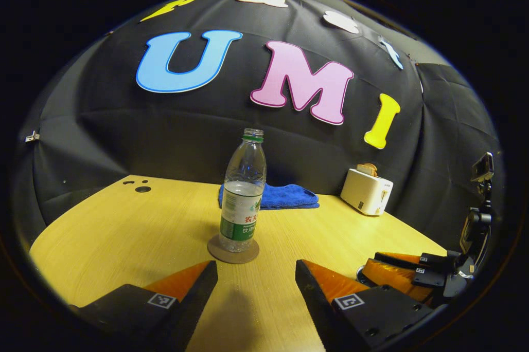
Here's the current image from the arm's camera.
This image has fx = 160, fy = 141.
How wide is the bottle from the gripper's point of view (cm)? Leave out the unit. 2.5
I'd like the distance from the camera to the bottle. (in cm) Leave out the unit. 10.2
How far into the scene is the brown round coaster, counting from the camera (cm)? Leave out the unit. 12.2
